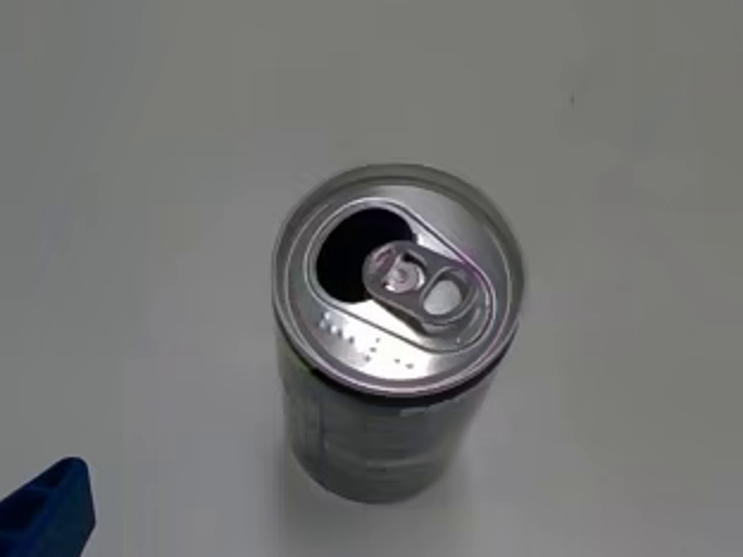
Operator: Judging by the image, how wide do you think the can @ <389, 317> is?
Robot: I'd estimate 4.8cm.
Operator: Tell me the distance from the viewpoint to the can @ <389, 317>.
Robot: Approximately 18.6cm.
